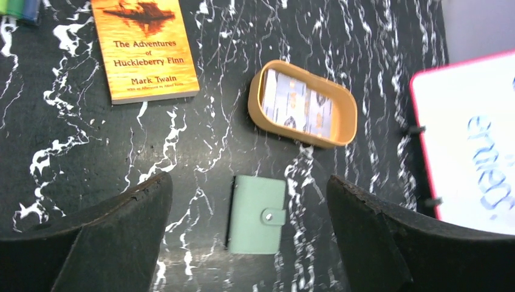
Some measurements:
The left/right gap between the gripper fingers and the tan oval tray located at (x=344, y=123) measures 16.2 centimetres to the right.
Measured sideways from the fingers, the position of the sage-green card holder located at (x=258, y=212) is 1.0 centimetres to the right.
The side-to-side move that centers the gripper on the orange booklet located at (x=140, y=25) is 14.0 centimetres to the left.
Moving straight along its axis, the tool tip reaches the level of the tan oval tray located at (x=344, y=123) after 24.7 centimetres.
